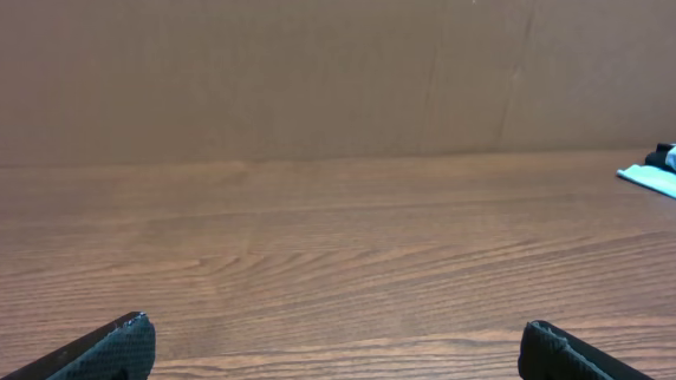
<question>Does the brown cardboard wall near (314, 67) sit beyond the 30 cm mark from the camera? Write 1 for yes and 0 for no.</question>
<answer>1</answer>
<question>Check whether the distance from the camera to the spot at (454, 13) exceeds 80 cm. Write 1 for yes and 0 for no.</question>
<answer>0</answer>
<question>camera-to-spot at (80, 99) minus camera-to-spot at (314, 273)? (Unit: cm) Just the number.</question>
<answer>15</answer>
